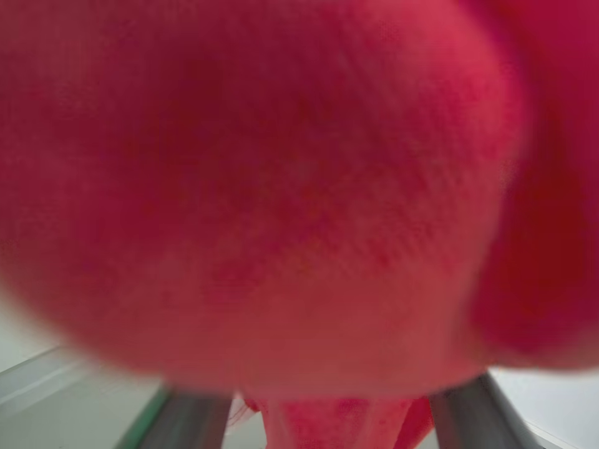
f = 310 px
In the depth comparison of the surface at (587, 419) and the surface at (88, 402), the closer one is the surface at (587, 419).
From the look of it, the surface at (80, 427) is 0.62 meters from the camera.
The photo places the surface at (596, 405) at a depth of 0.39 meters.
The surface at (88, 402) and the surface at (587, 419) sit about 0.96 meters from each other.
